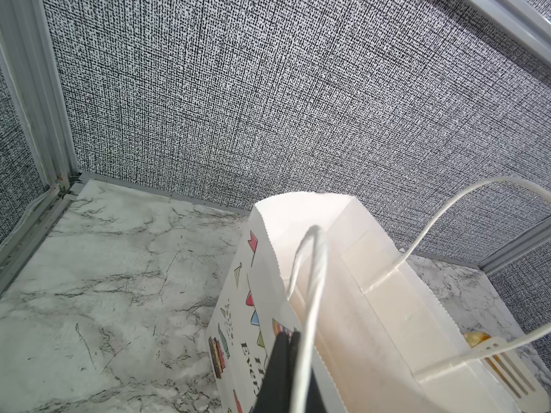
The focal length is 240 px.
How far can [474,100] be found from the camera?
0.435m

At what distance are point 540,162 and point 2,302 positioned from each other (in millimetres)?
988

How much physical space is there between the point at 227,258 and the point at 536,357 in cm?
84.6

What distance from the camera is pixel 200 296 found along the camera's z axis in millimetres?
381

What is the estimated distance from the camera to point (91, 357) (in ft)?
0.947

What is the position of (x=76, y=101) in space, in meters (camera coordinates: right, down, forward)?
(-0.322, -0.160, 0.395)

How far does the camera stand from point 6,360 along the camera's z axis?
10.32 inches

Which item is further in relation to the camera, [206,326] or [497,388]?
[206,326]

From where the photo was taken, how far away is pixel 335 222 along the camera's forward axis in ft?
0.723

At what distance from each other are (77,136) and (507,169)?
89.8 cm

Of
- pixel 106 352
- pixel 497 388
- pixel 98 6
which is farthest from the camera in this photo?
pixel 98 6

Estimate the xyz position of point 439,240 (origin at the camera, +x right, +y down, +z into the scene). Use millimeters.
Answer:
(474, 92, 679)

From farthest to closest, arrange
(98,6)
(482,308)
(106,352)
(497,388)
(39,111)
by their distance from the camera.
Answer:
1. (482,308)
2. (39,111)
3. (98,6)
4. (106,352)
5. (497,388)

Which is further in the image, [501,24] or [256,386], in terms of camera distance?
[501,24]

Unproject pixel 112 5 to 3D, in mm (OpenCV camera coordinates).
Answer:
(-214, -248, 321)

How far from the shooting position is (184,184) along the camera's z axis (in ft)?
1.681

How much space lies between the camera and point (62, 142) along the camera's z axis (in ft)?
1.339

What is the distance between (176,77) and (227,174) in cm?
18.6

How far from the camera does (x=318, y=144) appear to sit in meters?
0.475

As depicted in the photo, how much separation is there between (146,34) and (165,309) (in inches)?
14.61

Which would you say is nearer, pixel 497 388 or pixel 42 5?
pixel 497 388

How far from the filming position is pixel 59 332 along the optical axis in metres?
0.292

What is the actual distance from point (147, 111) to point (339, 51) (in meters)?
0.332
